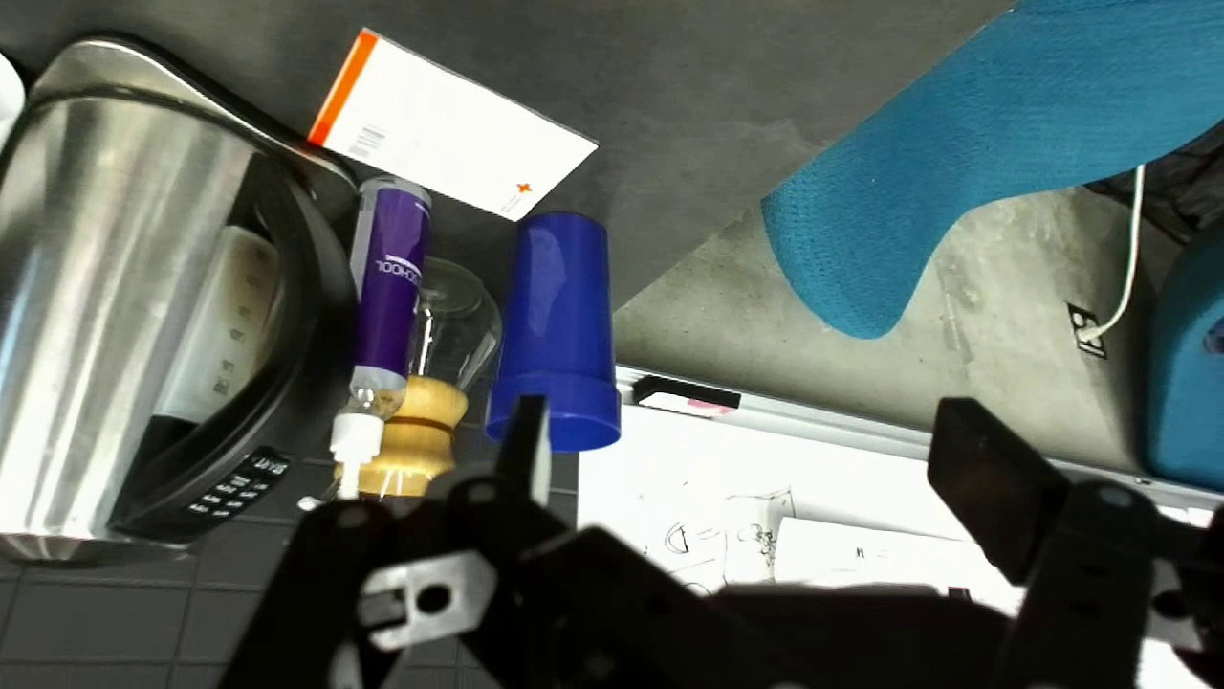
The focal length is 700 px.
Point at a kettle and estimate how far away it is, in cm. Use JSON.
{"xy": [176, 280], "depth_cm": 34.7}
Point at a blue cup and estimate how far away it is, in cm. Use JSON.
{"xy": [558, 365], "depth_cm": 42.9}
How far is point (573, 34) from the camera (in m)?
0.346
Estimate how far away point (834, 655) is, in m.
0.083
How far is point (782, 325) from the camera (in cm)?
108.1
